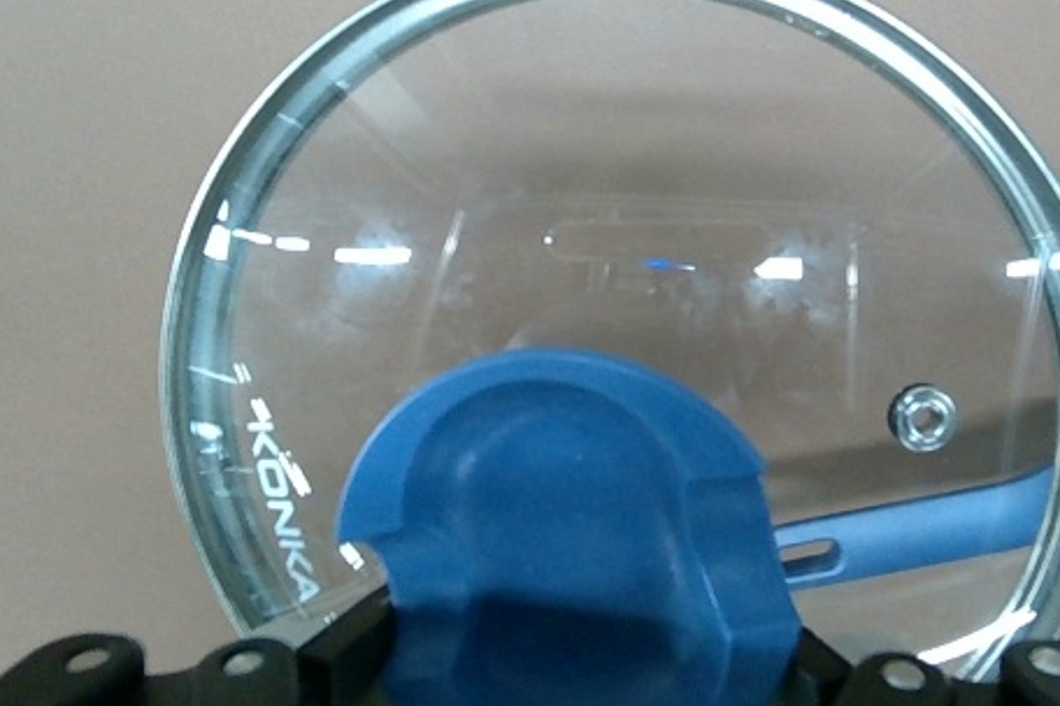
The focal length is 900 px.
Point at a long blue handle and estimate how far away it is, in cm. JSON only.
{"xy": [977, 521], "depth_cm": 35.8}
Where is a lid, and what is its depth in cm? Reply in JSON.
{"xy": [670, 159], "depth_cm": 37.1}
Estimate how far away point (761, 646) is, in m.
0.113
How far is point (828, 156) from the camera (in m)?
0.373
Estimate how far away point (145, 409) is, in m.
0.451
